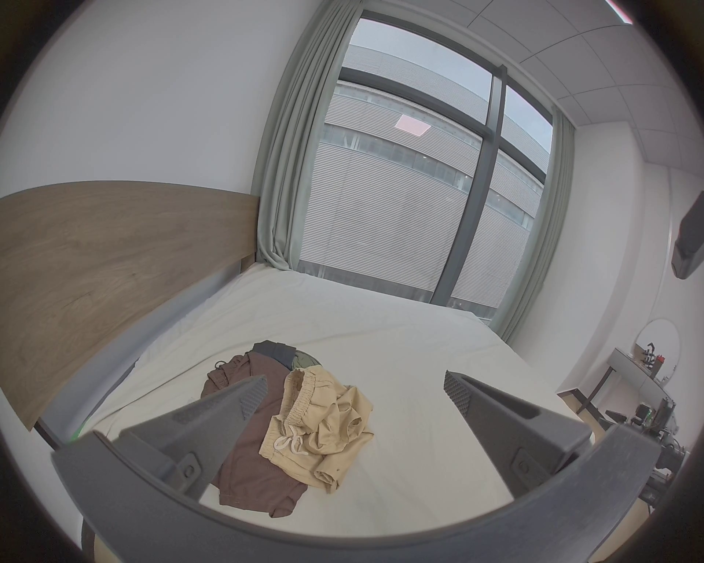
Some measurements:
depth from camera for point [451, 345]
No need to be exact.
39 in
camera distance: point [347, 359] less than point [456, 177]? (Y/N)
Y
How far is point [286, 393] located from point [456, 177]? No need to be exact.
72 in
Please tell me the depth of point [286, 393] as seen from the camera. No need to be exact.
17 in
Distance of point [385, 308] from camera < 70 in? (Y/N)
Y
Along the viewing direction, how far away is point [414, 396]? No need to be exact.
23 in
